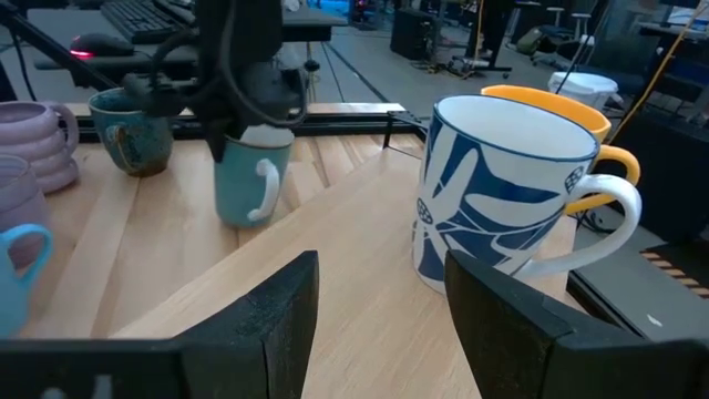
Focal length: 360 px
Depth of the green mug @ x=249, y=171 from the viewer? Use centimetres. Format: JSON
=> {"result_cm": 40.6}
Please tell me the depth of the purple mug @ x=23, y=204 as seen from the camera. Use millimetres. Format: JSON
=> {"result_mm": 355}
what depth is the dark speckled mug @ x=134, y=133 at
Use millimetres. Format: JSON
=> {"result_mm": 483}
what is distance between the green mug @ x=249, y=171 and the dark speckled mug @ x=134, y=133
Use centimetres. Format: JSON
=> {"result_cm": 20.3}
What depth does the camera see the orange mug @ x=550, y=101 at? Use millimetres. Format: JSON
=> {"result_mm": 285}
